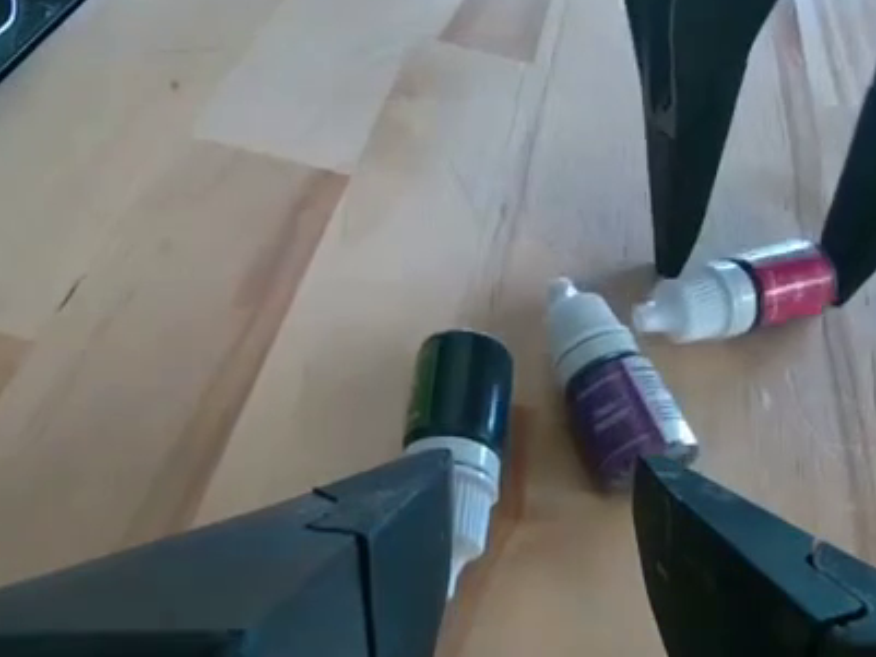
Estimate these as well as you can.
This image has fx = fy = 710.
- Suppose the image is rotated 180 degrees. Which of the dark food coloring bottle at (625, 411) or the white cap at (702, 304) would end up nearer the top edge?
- The dark food coloring bottle.
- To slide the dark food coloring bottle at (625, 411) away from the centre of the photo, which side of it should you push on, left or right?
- Left.
